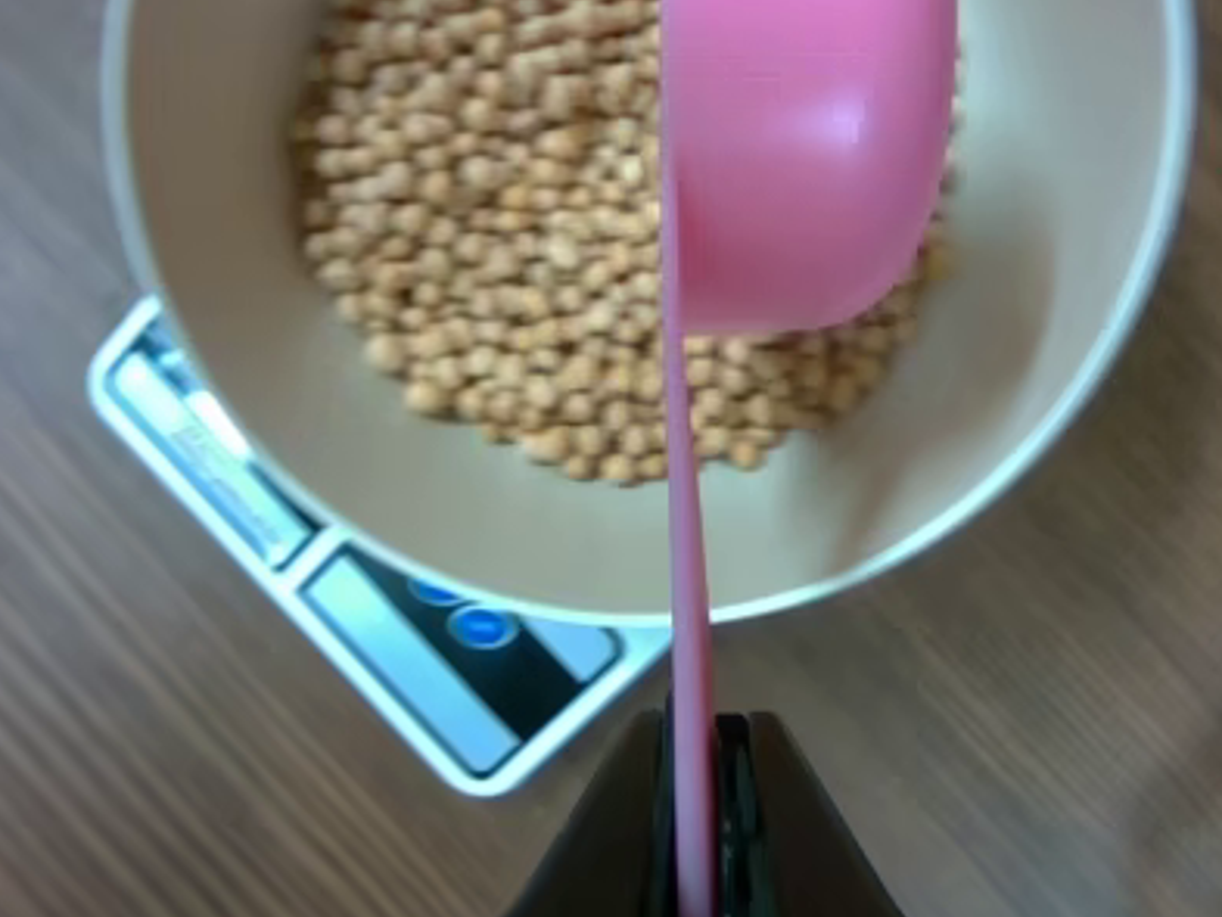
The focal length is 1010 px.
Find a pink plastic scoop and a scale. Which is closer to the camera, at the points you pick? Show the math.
Pink plastic scoop: pixel (813, 35), depth ≈ 12.2 cm
Scale: pixel (480, 676), depth ≈ 24.7 cm
Comparison: 12.2 < 24.7
Closer to the camera: pink plastic scoop
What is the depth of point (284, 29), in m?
0.19
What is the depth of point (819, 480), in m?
0.20
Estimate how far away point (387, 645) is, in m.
0.25
